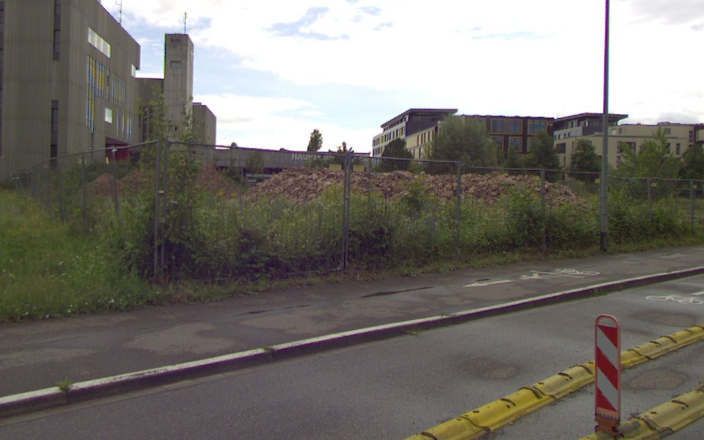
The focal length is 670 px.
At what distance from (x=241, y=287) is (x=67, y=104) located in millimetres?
70066

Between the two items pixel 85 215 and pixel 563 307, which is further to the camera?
pixel 85 215

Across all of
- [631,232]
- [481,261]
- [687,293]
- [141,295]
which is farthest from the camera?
[631,232]

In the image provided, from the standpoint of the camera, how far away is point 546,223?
638 inches

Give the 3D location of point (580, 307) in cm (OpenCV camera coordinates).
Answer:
(317, 117, 999)

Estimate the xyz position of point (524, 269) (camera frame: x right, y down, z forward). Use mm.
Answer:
(3243, 890, 13377)

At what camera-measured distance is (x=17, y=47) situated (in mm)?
69804

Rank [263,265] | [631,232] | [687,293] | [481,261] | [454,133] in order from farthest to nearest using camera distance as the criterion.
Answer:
[454,133] > [631,232] > [481,261] > [687,293] > [263,265]

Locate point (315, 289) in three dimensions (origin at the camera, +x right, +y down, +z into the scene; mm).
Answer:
(-536, 943, 9575)

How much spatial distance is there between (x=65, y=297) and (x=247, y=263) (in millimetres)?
3058

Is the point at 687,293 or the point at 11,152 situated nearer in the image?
the point at 687,293

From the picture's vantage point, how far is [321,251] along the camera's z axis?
1067 centimetres

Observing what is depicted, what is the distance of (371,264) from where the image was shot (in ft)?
38.6

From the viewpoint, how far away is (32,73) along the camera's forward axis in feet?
230

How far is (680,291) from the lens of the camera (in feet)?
39.9

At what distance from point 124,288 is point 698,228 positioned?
21581mm

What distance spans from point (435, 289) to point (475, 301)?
0.80 m

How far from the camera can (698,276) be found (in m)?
14.6

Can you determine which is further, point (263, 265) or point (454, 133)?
point (454, 133)

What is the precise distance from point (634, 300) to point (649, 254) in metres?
7.44

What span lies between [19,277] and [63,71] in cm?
7069

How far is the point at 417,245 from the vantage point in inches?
505

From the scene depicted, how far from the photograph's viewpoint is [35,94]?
70.3 m
